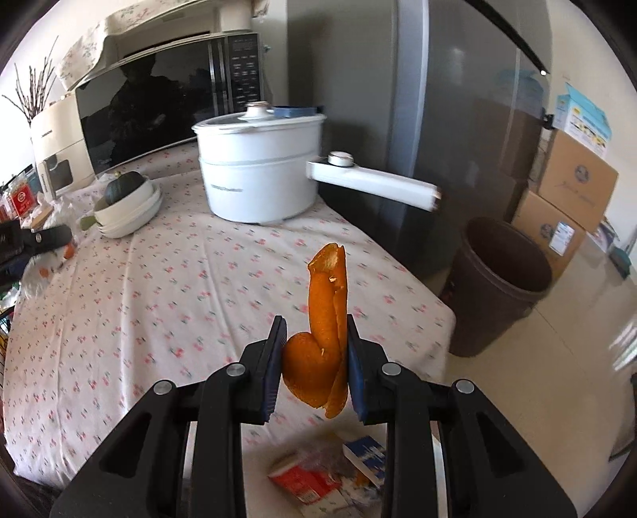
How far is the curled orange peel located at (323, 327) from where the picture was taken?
103 mm
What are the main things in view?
A gripper, orange peel, a white pot, a microwave, white bowls, a flowered tablecloth, a fridge, a dark bin and cardboard boxes.
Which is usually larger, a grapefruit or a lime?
A grapefruit
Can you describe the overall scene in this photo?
A black gripper holds a piece of orange peel in front of a table with a flowered cloth. A white pot and a microwave are on the table, with some white bowls to the left. A grey fridge, a dark bin and some cardboard boxes stand behind and to the right.
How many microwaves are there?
One
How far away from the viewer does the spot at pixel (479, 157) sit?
457 mm
